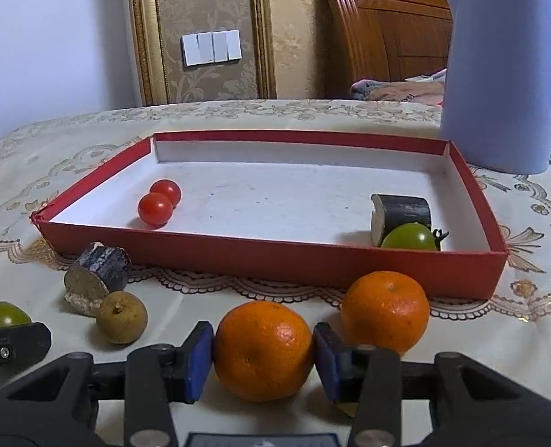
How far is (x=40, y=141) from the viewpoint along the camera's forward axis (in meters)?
0.592

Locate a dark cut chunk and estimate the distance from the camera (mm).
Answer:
[402, 215], 230 mm

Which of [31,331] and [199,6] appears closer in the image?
[31,331]

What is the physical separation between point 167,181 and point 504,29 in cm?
37.8

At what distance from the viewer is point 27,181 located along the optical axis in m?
0.426

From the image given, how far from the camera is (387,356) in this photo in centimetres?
9.1

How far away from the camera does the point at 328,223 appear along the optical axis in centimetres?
28.3

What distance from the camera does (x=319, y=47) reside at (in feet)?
4.078

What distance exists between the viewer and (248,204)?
1.048ft

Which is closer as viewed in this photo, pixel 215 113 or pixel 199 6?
pixel 215 113

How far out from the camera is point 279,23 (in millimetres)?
1131

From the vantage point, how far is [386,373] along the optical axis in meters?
0.082

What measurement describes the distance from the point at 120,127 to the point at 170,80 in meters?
0.460

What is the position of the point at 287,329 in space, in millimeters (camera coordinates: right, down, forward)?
(4, 36, 128)

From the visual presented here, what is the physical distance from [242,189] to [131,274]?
5.39 inches

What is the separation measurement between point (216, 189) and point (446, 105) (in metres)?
0.297

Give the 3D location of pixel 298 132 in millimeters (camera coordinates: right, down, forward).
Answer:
(23, -92, 377)

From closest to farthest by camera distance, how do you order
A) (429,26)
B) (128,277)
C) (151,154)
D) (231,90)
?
(128,277)
(151,154)
(231,90)
(429,26)
